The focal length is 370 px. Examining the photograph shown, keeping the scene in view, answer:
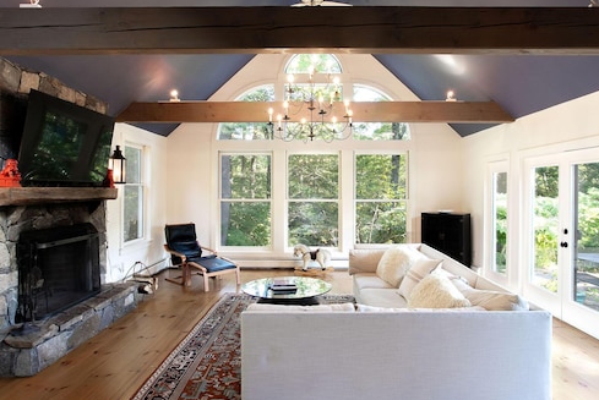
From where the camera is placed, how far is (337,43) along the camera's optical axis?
2.28 m

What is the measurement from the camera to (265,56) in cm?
652

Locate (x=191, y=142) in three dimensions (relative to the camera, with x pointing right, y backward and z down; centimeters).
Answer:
(-192, -672, -104)

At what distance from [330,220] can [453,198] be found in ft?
7.40

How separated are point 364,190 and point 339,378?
15.6 feet

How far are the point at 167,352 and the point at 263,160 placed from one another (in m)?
4.02

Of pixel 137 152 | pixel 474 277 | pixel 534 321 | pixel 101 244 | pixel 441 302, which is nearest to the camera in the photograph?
pixel 534 321

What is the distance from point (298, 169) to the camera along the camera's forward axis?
265 inches

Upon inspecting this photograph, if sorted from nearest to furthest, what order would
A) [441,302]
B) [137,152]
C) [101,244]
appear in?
[441,302] → [101,244] → [137,152]

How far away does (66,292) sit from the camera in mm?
3763

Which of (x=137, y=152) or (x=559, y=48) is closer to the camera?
(x=559, y=48)

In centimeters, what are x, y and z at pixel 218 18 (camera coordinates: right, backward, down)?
(-50, -231, -113)

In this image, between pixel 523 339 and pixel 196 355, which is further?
pixel 196 355

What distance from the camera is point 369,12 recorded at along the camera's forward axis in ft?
7.45

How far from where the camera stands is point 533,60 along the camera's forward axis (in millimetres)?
3511

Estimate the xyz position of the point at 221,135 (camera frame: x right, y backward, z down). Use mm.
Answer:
(-1411, -6762, -1184)

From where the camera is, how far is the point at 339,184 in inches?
262

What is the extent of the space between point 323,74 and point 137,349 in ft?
16.6

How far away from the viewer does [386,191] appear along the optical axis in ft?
21.9

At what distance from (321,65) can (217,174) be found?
106 inches

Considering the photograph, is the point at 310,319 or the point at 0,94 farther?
the point at 0,94

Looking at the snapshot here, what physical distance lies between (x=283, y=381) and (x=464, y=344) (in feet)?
3.49

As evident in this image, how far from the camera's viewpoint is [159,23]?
7.59ft
